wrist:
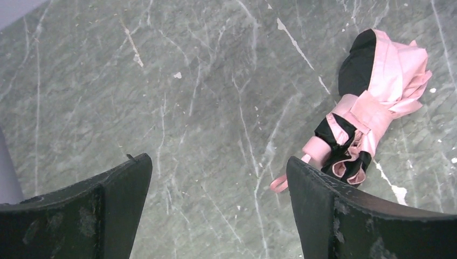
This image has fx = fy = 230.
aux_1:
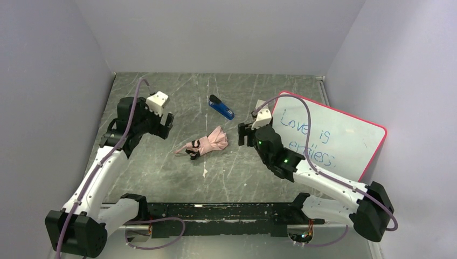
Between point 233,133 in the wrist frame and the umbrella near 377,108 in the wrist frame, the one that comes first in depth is the umbrella near 377,108 in the wrist frame.
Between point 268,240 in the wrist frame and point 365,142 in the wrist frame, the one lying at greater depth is point 268,240 in the wrist frame.
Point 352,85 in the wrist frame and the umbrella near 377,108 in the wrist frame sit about 4.3 cm from each other.
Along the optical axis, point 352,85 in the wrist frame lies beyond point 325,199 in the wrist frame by 19.4 cm.
